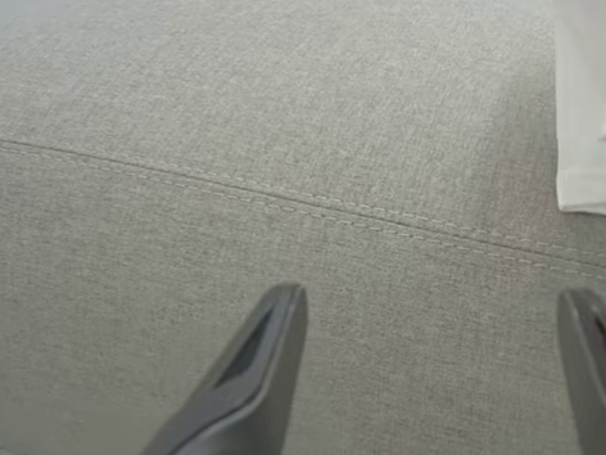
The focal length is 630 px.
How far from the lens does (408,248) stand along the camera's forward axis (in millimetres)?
257

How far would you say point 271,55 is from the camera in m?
0.346

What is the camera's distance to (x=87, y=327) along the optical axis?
12.55 inches

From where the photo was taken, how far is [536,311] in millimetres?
238

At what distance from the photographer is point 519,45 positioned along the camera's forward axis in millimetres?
346

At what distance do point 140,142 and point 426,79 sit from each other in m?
0.141

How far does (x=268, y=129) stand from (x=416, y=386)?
13.4cm

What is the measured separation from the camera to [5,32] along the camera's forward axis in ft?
1.315

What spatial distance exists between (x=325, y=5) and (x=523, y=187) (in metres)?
0.203

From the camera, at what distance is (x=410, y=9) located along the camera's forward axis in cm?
39.2

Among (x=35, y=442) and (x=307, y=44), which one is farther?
(x=35, y=442)

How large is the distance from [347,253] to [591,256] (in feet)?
0.327

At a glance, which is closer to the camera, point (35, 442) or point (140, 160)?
point (140, 160)

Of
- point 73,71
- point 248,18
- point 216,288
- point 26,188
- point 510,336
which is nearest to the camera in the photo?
point 510,336

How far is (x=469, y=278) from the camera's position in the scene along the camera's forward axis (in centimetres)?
24.8

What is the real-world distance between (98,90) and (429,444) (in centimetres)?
23.5

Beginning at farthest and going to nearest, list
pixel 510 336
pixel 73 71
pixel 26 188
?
1. pixel 73 71
2. pixel 26 188
3. pixel 510 336

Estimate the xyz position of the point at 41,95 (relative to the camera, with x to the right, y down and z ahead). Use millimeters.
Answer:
(-128, -65, 343)

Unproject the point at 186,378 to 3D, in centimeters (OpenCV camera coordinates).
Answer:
(-5.3, 7.2, 30.7)

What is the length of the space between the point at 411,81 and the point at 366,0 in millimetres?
114

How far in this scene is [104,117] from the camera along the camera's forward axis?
0.324 meters

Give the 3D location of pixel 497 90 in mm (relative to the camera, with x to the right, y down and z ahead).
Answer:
(97, -68, 305)

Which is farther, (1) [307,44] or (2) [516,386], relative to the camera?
(1) [307,44]
